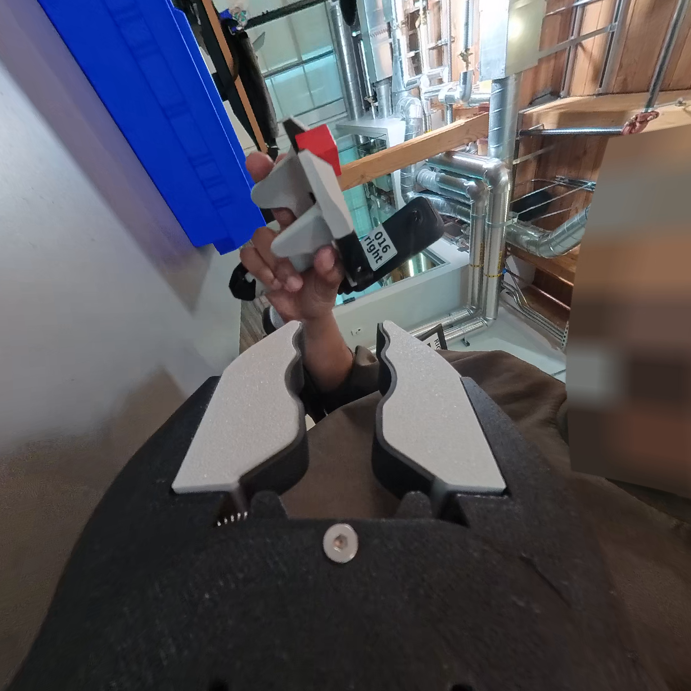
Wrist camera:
I need to know which is nearer the camera, point (64, 403) or point (166, 291).
point (64, 403)
What is the Euclidean distance between point (301, 235) and point (428, 312)? In inches, please.
142.8 in
For point (0, 397) and point (428, 312), which is farther from the camera?
point (428, 312)
